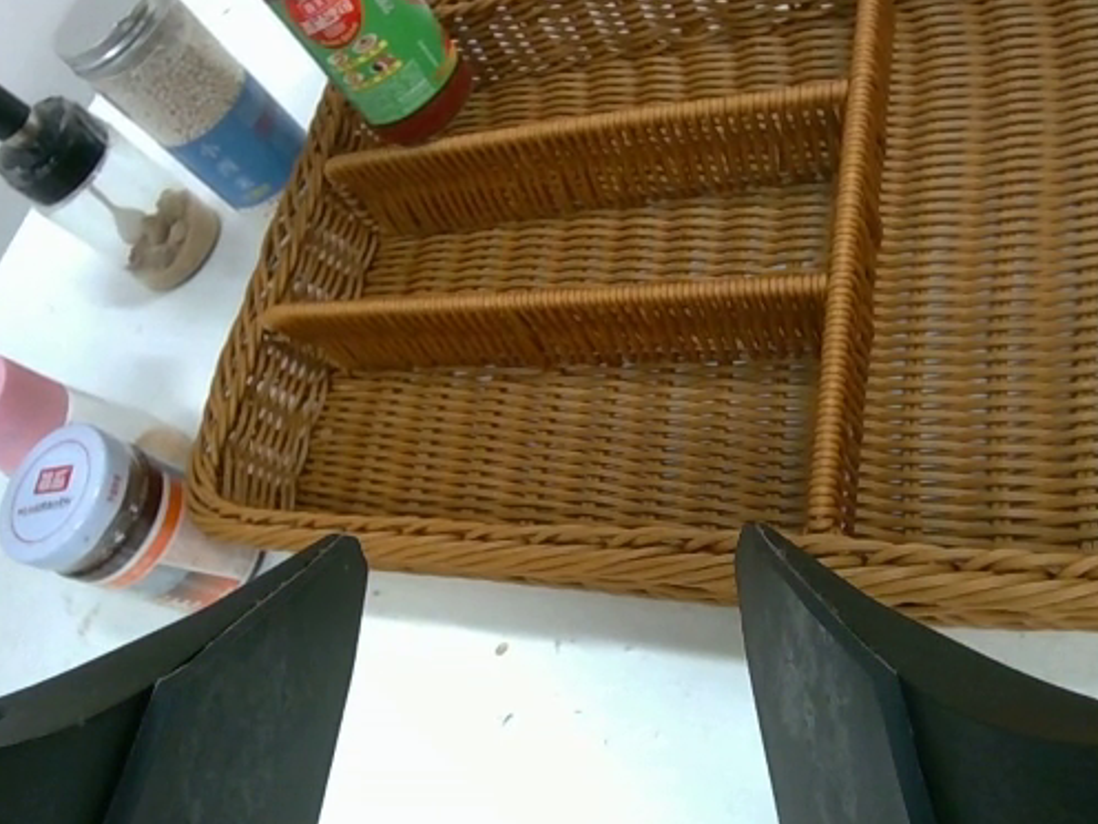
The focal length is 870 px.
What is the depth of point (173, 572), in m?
0.377
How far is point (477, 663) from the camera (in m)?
0.349
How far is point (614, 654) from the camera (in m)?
0.327
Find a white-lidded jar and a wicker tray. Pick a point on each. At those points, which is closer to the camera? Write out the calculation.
White-lidded jar: at (94, 512), depth: about 34.2 cm
Wicker tray: at (1048, 450), depth: about 28.3 cm
Comparison: 28.3 < 34.2
Answer: wicker tray
